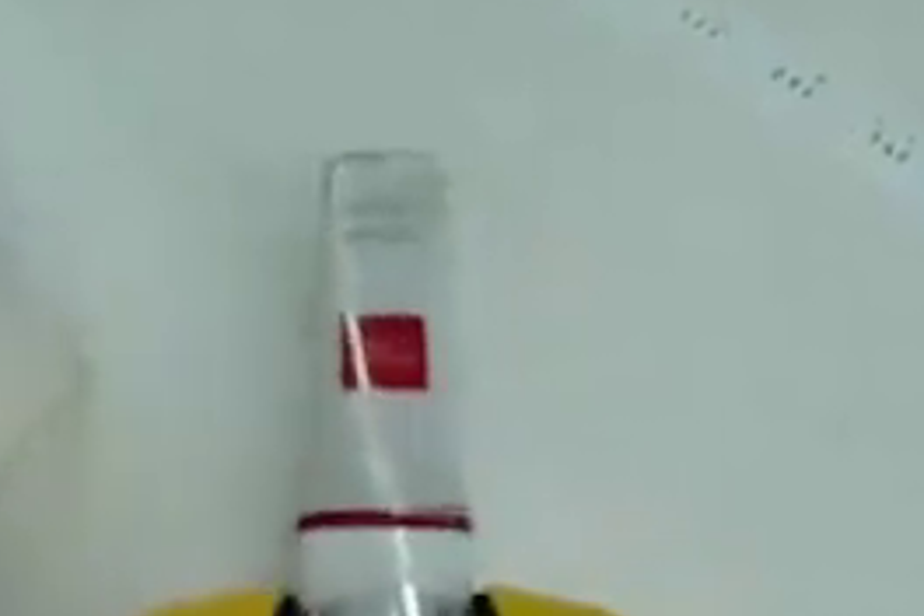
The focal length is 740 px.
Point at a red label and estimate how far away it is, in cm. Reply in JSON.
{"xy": [379, 348], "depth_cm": 13.7}
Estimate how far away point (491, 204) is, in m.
0.19
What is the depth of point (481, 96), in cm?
21.3
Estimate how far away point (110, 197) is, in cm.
18.4
